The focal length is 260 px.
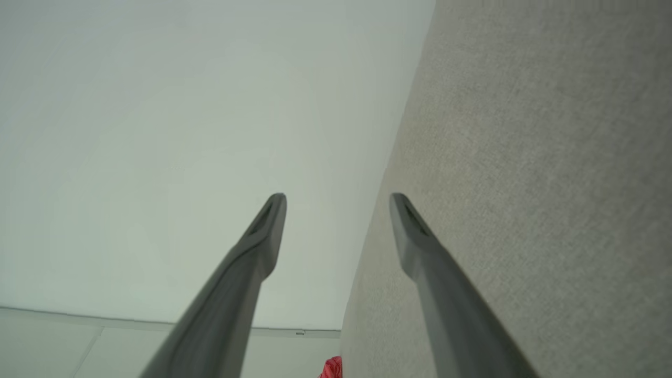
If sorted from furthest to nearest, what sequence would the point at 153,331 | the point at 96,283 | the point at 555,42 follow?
the point at 153,331 → the point at 96,283 → the point at 555,42

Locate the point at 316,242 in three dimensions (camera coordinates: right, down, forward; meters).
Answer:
(-0.059, 0.183, 0.834)

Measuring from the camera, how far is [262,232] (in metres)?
0.087

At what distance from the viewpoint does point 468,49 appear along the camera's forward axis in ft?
0.785

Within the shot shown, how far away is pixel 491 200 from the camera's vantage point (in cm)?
18.8

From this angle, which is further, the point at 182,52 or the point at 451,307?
the point at 182,52

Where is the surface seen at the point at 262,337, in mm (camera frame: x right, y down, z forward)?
(-307, 640, 1064)

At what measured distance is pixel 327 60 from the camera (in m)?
0.551

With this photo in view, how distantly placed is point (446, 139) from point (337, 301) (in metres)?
0.913

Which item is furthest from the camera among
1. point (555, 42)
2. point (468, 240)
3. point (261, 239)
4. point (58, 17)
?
point (58, 17)

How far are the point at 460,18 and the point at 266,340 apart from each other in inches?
47.99

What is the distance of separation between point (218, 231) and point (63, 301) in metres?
0.853

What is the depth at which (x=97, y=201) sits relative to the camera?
741 mm

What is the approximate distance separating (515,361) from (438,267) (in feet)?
0.086

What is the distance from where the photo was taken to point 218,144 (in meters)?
0.652

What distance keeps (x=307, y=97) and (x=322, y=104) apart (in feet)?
0.122

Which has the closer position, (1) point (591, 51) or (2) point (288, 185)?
(1) point (591, 51)

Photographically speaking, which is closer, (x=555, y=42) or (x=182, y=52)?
(x=555, y=42)

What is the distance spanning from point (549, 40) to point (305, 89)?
0.492 m

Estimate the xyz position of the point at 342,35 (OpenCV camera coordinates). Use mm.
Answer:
(16, -313, 526)

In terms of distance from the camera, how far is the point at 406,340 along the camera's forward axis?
28.8 centimetres

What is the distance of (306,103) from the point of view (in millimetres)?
599

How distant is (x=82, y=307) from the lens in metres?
1.013
